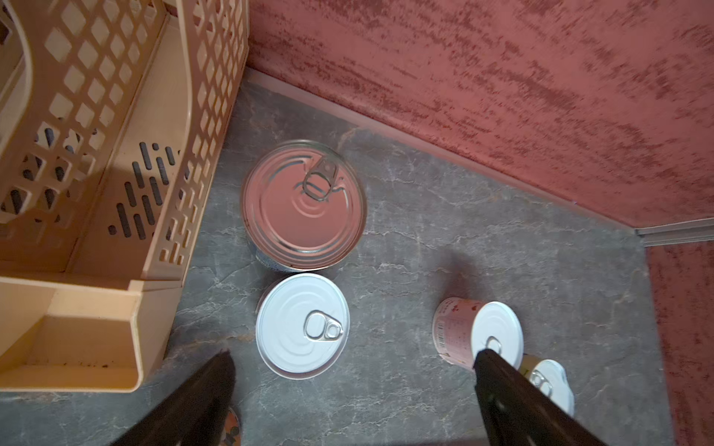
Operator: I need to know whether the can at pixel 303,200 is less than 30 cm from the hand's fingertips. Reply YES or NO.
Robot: YES.
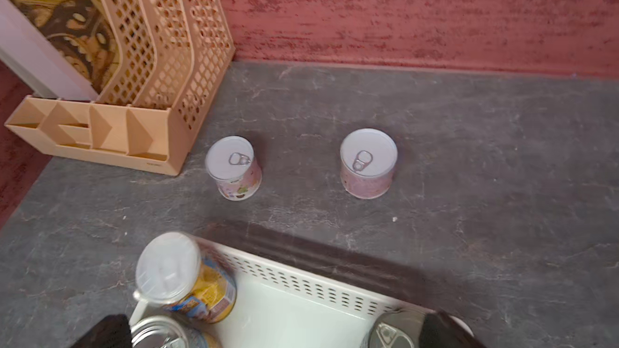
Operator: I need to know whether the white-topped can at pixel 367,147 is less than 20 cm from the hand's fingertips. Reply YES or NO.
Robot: NO.
